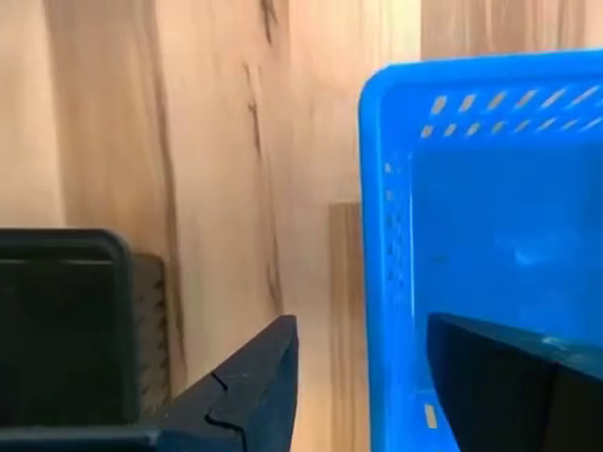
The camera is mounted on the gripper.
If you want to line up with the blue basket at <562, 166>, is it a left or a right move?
Right, judging by the image.

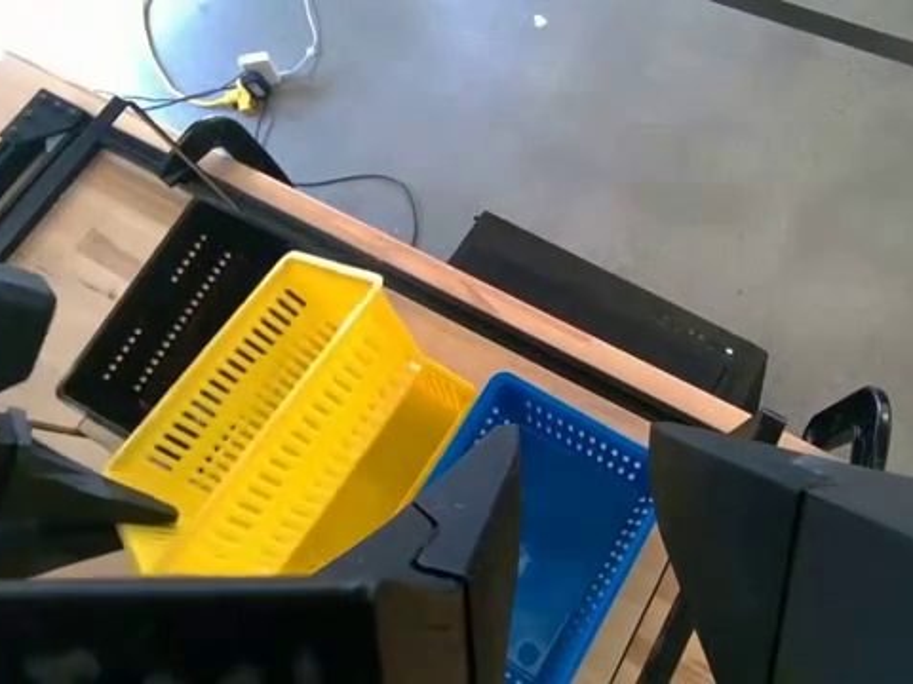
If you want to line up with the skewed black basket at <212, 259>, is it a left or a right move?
Left, judging by the image.

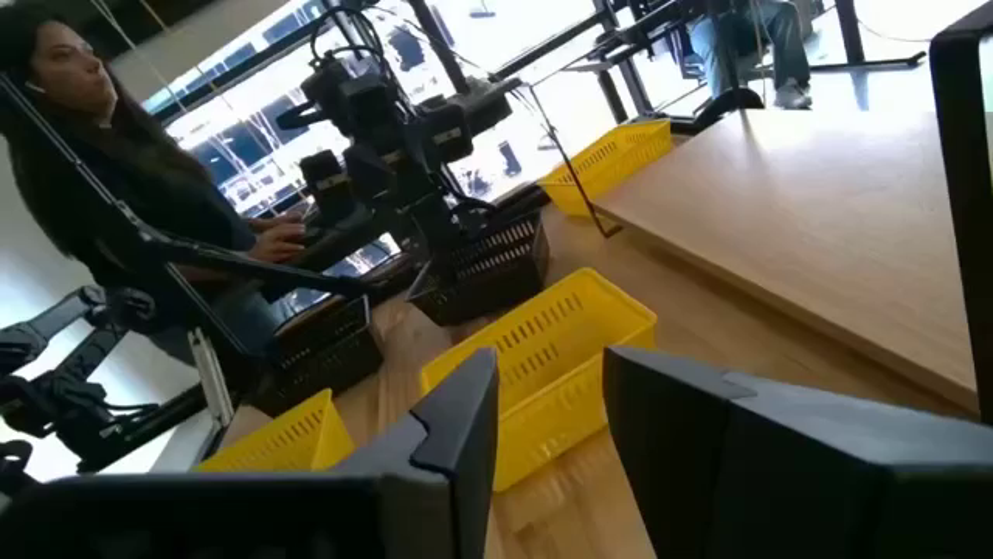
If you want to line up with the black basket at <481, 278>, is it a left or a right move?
Left, judging by the image.

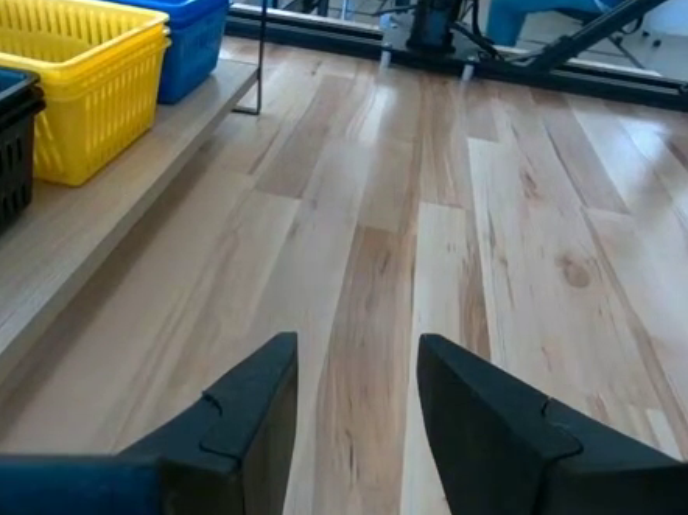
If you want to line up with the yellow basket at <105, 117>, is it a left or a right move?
Left, judging by the image.

